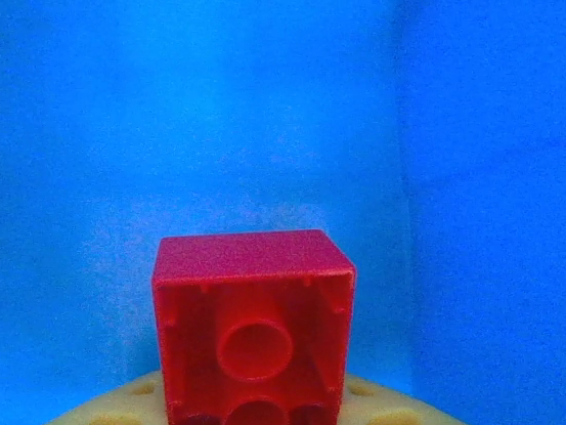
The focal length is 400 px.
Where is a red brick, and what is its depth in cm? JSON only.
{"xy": [254, 349], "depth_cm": 6.7}
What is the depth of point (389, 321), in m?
0.115
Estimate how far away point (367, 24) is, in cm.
11.7
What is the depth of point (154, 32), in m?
0.116
